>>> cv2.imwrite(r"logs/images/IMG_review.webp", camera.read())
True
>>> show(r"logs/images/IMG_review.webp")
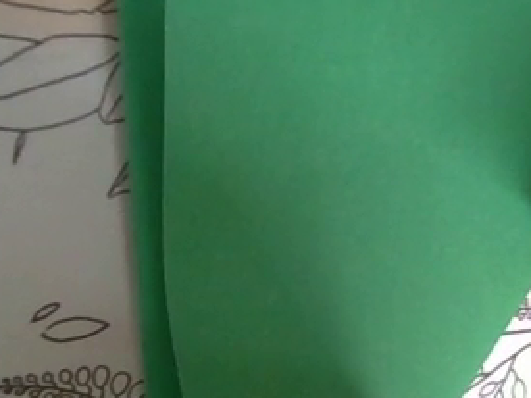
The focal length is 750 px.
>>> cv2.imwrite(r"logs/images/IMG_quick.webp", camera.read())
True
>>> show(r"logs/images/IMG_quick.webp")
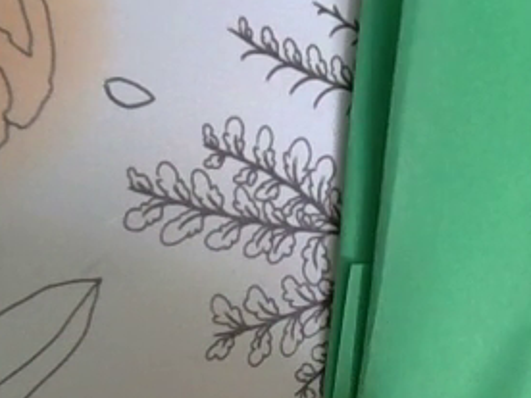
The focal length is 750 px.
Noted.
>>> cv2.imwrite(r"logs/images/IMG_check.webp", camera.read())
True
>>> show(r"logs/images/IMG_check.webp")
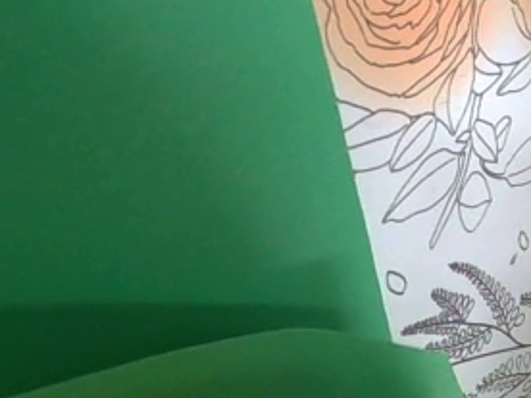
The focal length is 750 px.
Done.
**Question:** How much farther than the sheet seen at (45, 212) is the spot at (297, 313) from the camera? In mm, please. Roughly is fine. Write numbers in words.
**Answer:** twenty-two millimetres

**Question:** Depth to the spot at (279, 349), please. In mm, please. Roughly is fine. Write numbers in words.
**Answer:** eighty-five millimetres

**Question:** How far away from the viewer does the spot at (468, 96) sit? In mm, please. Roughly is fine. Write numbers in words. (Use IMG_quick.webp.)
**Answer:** ninety millimetres

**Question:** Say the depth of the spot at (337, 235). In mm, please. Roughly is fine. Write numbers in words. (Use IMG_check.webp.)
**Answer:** ninety-six millimetres

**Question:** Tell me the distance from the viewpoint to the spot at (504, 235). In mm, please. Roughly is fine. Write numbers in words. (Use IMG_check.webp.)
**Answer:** one hundred twenty-six millimetres

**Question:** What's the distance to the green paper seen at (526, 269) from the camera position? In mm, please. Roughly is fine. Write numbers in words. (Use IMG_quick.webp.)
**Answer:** ninety-seven millimetres

